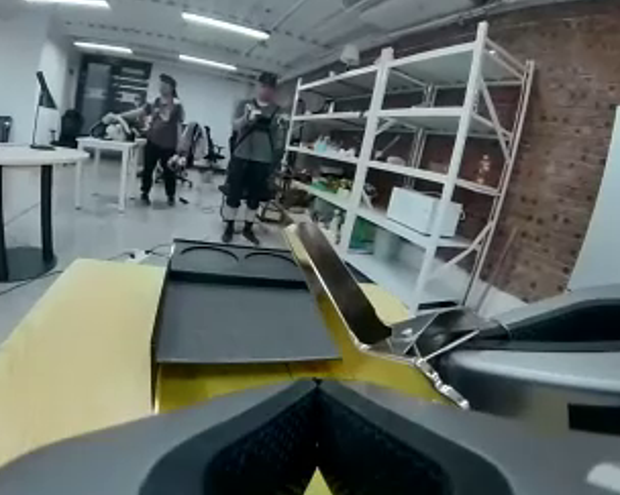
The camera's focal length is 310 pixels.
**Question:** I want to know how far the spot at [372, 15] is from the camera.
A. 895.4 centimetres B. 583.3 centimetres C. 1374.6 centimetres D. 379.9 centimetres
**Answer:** A

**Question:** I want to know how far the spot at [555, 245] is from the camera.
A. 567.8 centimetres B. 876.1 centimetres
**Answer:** A

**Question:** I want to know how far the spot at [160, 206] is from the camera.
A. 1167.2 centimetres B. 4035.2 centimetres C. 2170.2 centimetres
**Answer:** A

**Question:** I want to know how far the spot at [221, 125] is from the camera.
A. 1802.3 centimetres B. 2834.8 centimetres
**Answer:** A

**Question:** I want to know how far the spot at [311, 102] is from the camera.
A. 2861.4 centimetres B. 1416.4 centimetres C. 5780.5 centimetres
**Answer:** B

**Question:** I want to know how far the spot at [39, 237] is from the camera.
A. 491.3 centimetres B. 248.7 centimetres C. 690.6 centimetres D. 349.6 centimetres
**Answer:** C

